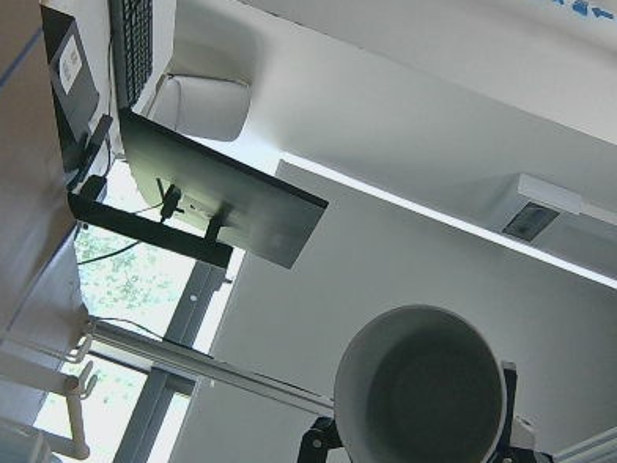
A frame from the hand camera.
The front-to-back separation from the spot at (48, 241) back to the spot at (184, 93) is 155 cm.
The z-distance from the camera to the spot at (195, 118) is 267 cm.
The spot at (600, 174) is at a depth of 251 cm.
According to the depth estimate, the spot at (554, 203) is 260 cm from the camera.
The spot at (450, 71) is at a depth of 235 cm.
